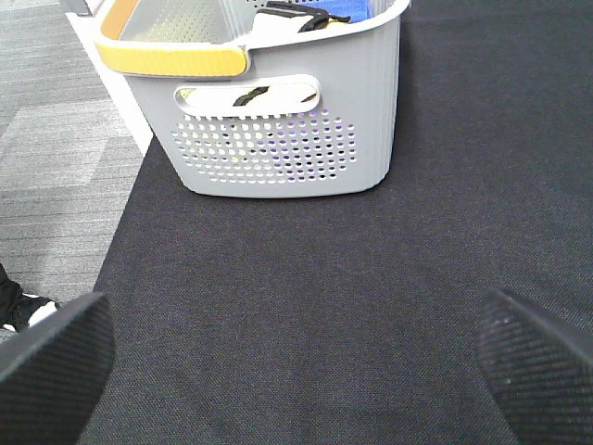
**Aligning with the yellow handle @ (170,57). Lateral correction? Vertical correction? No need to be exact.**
Left by 9 cm; up by 5 cm.

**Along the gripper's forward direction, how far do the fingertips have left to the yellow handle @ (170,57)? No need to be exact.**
Around 26 cm.

